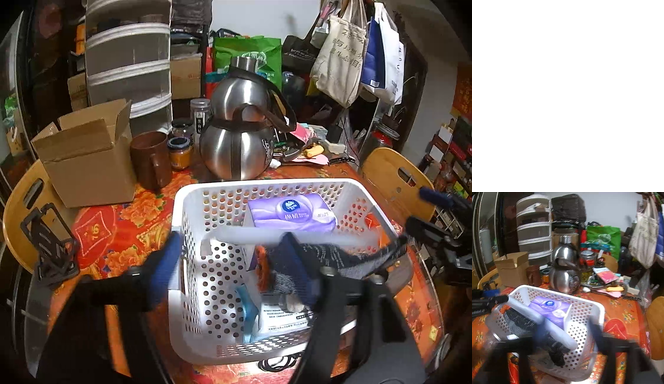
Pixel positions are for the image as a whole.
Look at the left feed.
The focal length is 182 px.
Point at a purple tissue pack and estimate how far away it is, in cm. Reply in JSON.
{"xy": [292, 214], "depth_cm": 22.5}
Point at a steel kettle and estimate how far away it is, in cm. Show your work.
Location: (239, 148)
Edges: (210, 107), (274, 146)
Size in pixels = √((274 - 210)² + (146 - 107)²) = 75 px
Real size ≈ 15.0 cm
Distance = focal length × real size / size in pixels = 182 × 15.0 / 75 = 36.4 cm
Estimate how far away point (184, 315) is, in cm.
12.2
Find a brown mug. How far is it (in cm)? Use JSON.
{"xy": [152, 159], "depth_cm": 33.9}
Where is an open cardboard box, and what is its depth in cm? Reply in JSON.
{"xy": [86, 157], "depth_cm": 25.0}
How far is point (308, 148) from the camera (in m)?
0.53
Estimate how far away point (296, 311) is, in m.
0.16
